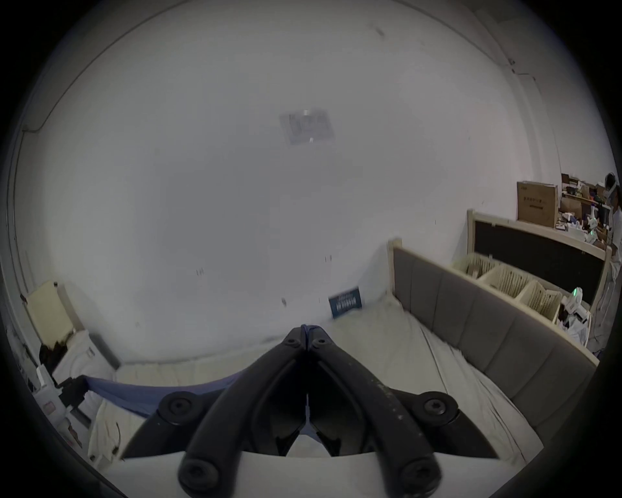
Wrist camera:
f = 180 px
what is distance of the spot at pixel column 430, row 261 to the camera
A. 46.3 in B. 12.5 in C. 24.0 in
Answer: C
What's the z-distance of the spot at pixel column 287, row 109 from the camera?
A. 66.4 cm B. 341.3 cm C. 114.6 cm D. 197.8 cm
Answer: A
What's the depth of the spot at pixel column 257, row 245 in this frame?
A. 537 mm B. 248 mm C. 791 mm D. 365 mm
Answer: C
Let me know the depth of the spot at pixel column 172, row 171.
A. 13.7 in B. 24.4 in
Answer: B
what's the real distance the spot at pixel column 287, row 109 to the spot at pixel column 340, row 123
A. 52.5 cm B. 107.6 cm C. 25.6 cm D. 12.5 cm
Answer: C
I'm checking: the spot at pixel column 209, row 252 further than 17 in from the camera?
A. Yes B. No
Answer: A
